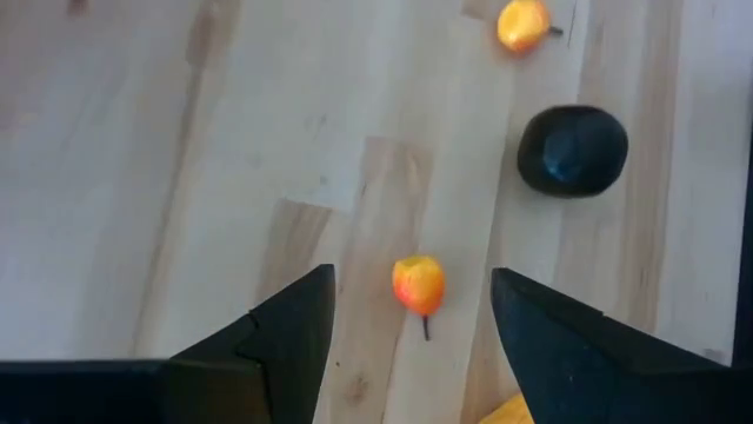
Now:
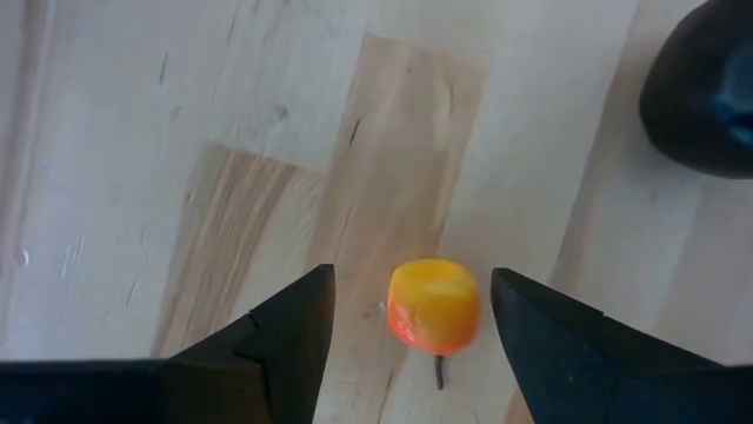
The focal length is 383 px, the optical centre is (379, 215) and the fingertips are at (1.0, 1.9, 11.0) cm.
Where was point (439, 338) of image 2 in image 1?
[423, 304]
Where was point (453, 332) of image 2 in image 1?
[431, 299]
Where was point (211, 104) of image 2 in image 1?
[282, 177]
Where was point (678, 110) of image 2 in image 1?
[531, 164]
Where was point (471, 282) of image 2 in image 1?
[439, 267]
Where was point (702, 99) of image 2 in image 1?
[539, 158]
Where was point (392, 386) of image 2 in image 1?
[399, 340]
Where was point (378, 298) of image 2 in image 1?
[385, 284]
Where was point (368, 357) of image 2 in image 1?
[382, 322]
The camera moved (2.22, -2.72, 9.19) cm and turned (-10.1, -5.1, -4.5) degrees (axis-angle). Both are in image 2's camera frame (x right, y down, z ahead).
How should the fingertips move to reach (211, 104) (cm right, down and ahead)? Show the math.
In image 1: (282, 177)
Lens distortion: small
With the camera's turn undone = (282, 177) rotated by (10.1, 5.1, 4.5) degrees = (321, 102)
Shift in x = 321 - 211 = 110 px
Pixels from centre = 321 - 379 = -58 px
Depth = (focal length · move right - pixels from centre · move ahead) / shift = (383 · 2.22 - (-58) · 9.19) / 110 = (850.26 - (-533.02)) / 110 = 1383.28 / 110 = 12.6 cm
Right of the camera = (x - centre x) · depth / focal length = (211 - 379) · 12.6 / 383 = -5.5 cm
Down from the camera = (y - centre y) · depth / focal length = (104 - 215) · 12.6 / 383 = -3.7 cm
From the fingertips = (right, down, depth) - fingertips = (-5.5, -3.7, 12.6) - (1.0, 1.9, 11.0) = (-6.5, -5.6, 1.6) cm
Would closing now pinch that exact spot? no
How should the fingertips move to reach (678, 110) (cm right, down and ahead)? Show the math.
In image 1: (531, 164)
Lens distortion: small
With the camera's turn undone = (531, 164) rotated by (10.1, 5.1, 4.5) degrees = (586, 104)
Shift in x = 586 - 678 = -92 px
Pixels from centre = 586 - 379 = 207 px
Depth = (focal length · move right - pixels from centre · move ahead) / shift = (383 · 2.22 - 207 · 9.19) / (-92) = (850.26 - 1902.33) / (-92) = -1052.07 / (-92) = 11.4 cm
Right of the camera = (x - centre x) · depth / focal length = (678 - 379) · 11.4 / 383 = 8.9 cm
Down from the camera = (y - centre y) · depth / focal length = (110 - 215) · 11.4 / 383 = -3.1 cm
From the fingertips = (right, down, depth) - fingertips = (8.9, -3.1, 11.4) - (1.0, 1.9, 11.0) = (7.9, -5.0, 0.4) cm
Would closing now pinch that exact spot? no
